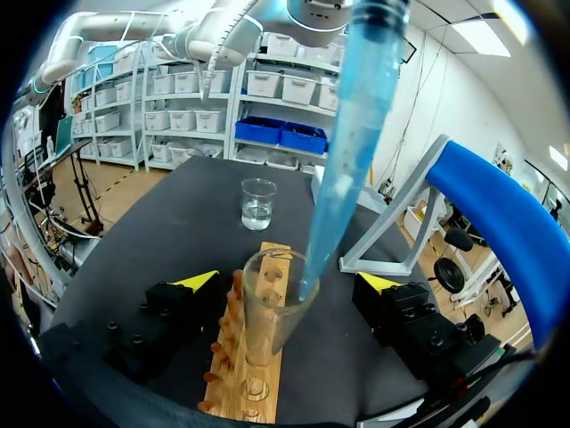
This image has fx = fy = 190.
| depth to point [238, 118] (inches) | 64.7 |
| depth to point [240, 163] (inches) | 24.5 |
| depth to point [188, 208] (inches) | 14.8 |
